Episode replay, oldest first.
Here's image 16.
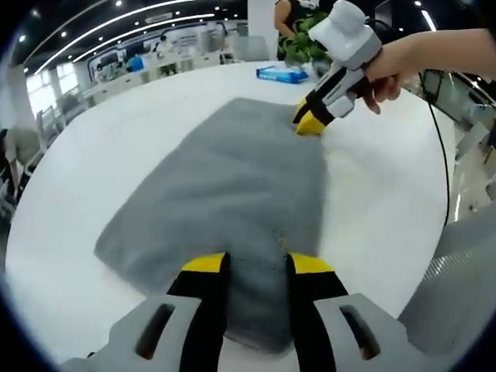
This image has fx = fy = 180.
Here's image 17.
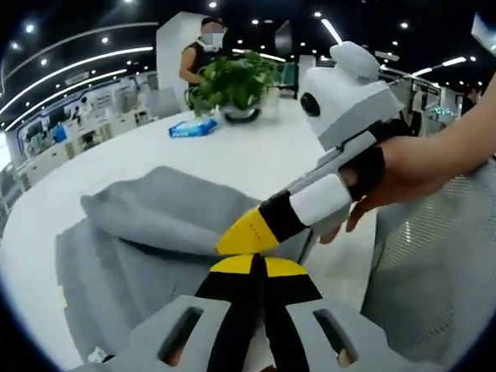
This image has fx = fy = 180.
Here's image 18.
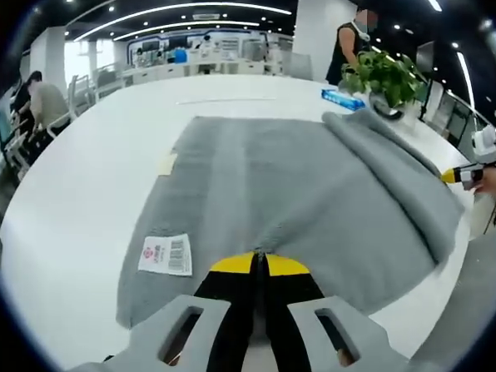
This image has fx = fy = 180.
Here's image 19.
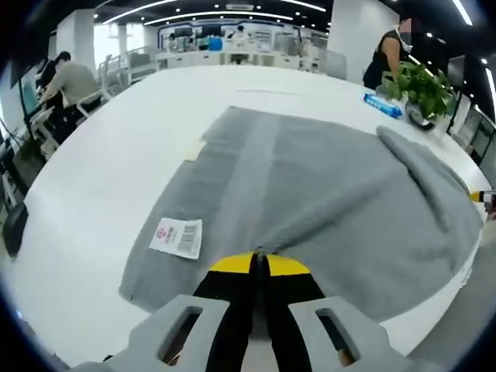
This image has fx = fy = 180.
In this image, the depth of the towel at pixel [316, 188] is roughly seventeen centimetres.
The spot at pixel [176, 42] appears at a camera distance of three hundred fifty-two centimetres.
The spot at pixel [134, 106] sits thirty-six centimetres from the camera.
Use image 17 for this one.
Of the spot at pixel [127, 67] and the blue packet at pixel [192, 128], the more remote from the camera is the spot at pixel [127, 67].
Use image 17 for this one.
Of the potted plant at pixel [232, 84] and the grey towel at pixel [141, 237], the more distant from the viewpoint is the potted plant.
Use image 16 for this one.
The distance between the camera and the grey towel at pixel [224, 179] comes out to seventeen centimetres.
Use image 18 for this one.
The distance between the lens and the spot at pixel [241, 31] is four hundred fourteen centimetres.
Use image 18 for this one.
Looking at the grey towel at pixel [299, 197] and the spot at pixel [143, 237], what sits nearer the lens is the spot at pixel [143, 237].
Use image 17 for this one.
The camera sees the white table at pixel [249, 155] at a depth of forty-two centimetres.
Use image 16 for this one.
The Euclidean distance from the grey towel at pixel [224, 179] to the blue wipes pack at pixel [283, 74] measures fifty centimetres.
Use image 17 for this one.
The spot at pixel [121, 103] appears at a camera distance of two hundred thirty-five centimetres.
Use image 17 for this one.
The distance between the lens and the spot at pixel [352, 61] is nine centimetres.
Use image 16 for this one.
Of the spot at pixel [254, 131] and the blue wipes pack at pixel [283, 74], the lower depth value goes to the spot at pixel [254, 131].
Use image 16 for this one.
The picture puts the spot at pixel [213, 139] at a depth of twenty-two centimetres.
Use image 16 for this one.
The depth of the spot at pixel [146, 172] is twenty-one centimetres.
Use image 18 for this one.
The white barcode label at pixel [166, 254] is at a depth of eleven centimetres.
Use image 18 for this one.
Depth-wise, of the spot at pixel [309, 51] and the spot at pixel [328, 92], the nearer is the spot at pixel [328, 92].
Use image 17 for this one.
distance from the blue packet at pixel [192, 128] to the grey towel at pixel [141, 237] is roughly forty-nine centimetres
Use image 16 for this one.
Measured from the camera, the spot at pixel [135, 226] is fourteen centimetres away.
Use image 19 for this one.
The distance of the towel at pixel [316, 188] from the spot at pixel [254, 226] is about eight centimetres.
